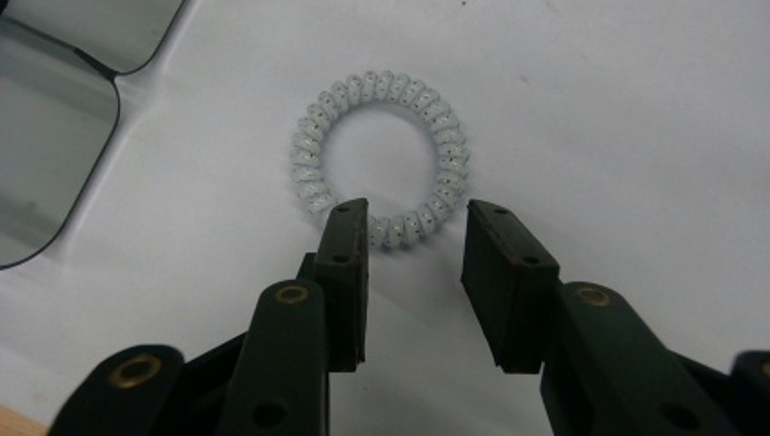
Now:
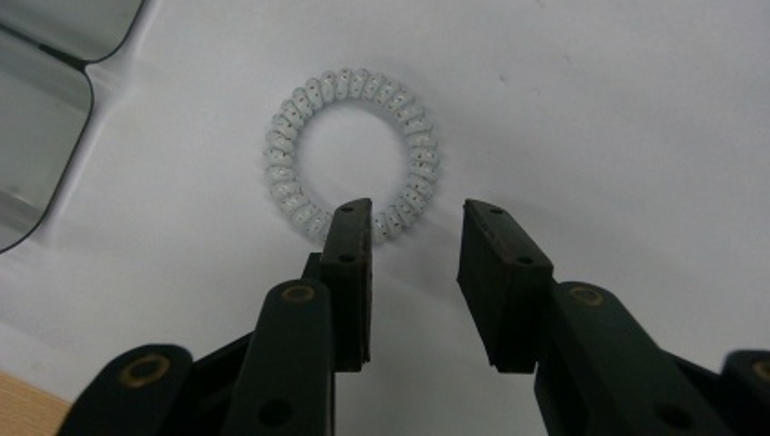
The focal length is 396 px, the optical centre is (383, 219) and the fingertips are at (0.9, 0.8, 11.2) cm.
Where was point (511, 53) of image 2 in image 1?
[530, 54]
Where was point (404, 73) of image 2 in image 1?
[427, 75]
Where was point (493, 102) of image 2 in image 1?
[516, 101]
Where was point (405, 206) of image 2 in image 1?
[438, 202]
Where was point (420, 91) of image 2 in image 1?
[444, 92]
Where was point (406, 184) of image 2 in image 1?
[436, 181]
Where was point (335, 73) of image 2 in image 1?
[360, 76]
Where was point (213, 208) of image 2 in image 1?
[236, 214]
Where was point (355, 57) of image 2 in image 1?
[378, 63]
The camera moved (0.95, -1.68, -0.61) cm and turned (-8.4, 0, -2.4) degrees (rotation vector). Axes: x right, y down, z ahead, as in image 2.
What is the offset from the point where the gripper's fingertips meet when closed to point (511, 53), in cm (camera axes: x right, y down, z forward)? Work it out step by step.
Same point in image 1: (530, 54)
Lens distortion: small
With the camera's turn undone = (530, 54) rotated by (8.4, 0, 2.4) degrees = (550, -12)
Parallax in y = -12 − 53 = -65 px
Pixels from centre = -12 − 219 = -231 px
Depth = (focal length × move down − pixels from centre × move ahead) ÷ parallax = (396 × (-1.68) − (-231) × (-0.61)) ÷ (-65) = (-665.28 − 140.91) ÷ (-65) = -806.19 ÷ (-65) = 12.4 cm
Right of the camera = (x − centre x) × depth ÷ focal length = (511 − 383) × 12.4 ÷ 396 = 4.0 cm
Down from the camera = (y − centre y) × depth ÷ focal length = (53 − 219) × 12.4 ÷ 396 = -5.2 cm
Offset = (right, down, depth) − fingertips = (4.0, -5.2, 12.4) − (0.9, 0.8, 11.2) = (3.1, -6.0, 1.2) cm
Between the fingers? no
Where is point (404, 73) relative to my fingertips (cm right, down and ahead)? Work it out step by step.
Same point in image 1: (427, 75)
Lens distortion: small
With the camera's turn undone = (427, 75) rotated by (8.4, 0, 2.4) degrees = (438, 7)
Parallax in y = 7 − 73 = -66 px
Pixels from centre = 7 − 219 = -212 px
Depth = (focal length × move down − pixels from centre × move ahead) ÷ parallax = (396 × (-1.68) − (-212) × (-0.61)) ÷ (-66) = (-665.28 − 129.32) ÷ (-66) = -794.6 ÷ (-66) = 12.0 cm
Right of the camera = (x − centre x) × depth ÷ focal length = (404 − 383) × 12.0 ÷ 396 = 0.6 cm
Down from the camera = (y − centre y) × depth ÷ focal length = (73 − 219) × 12.0 ÷ 396 = -4.4 cm
Offset = (right, down, depth) − fingertips = (0.6, -4.4, 12.0) − (0.9, 0.8, 11.2) = (-0.3, -5.2, 0.8) cm
Between the fingers? no
